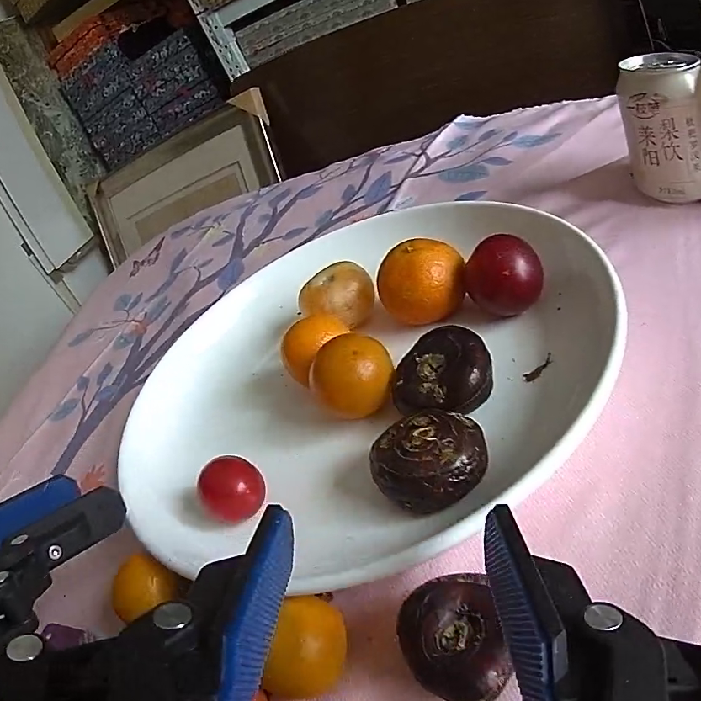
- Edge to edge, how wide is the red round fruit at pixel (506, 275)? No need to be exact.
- 4 centimeters
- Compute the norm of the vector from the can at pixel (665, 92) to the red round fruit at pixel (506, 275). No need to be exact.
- 16 centimeters
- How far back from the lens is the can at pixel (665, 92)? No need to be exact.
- 23 centimeters
